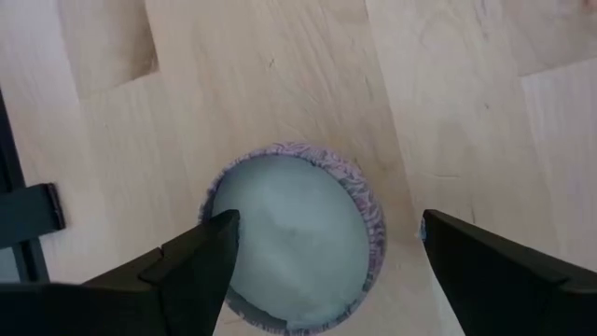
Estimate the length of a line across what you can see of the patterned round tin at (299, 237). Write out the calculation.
Actual size ≈ 4.9 cm
Edges: (237, 258), (380, 210)
Apparent size = √((380 − 237)² + (258 − 210)²) = 151 px
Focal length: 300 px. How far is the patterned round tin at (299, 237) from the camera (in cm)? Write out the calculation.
Distance from the camera = focal length × actual size ÷ apparent size = 300 × 4.9 ÷ 151 = 9.7 cm
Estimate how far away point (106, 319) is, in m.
0.045
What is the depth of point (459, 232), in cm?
8.5
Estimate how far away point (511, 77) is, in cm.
10.9
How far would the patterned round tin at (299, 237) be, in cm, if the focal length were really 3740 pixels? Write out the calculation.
Distance from the camera = focal length × actual size ÷ apparent size = 3740 × 4.9 ÷ 151 = 121.4 cm
